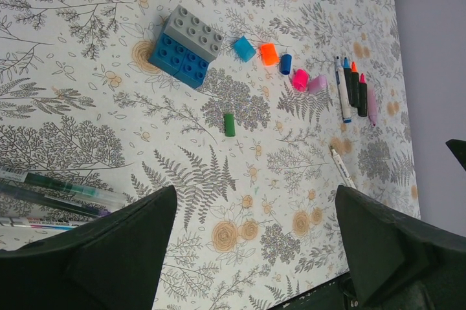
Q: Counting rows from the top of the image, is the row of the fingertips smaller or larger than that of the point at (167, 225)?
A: Smaller.
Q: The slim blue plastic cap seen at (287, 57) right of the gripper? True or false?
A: True.
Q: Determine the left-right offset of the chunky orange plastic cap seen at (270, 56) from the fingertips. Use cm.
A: Right by 1.6 cm.
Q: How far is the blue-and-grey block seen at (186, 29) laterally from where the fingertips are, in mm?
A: Left by 83 mm.
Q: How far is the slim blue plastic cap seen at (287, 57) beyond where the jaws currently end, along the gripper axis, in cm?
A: 34.2 cm.
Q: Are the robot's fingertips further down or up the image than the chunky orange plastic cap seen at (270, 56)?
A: Down.
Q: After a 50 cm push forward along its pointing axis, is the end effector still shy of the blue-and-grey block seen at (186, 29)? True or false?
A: False.
